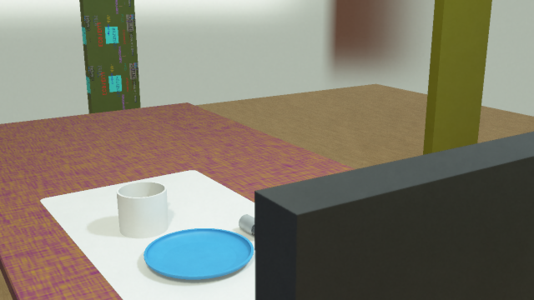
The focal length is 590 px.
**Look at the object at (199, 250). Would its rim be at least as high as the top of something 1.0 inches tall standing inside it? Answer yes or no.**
no

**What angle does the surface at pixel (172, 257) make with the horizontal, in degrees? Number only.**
0

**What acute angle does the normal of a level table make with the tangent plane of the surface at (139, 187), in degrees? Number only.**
0

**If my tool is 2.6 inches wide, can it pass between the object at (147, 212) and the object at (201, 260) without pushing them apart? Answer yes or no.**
no

